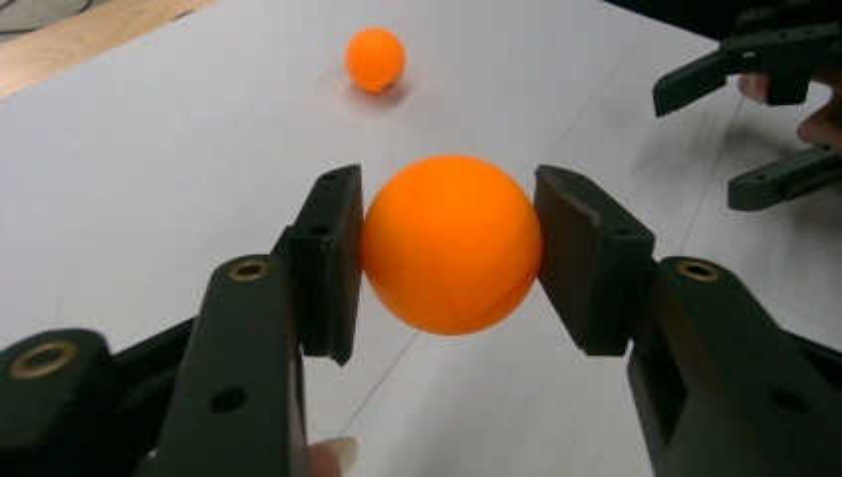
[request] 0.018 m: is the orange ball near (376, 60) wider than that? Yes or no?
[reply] yes
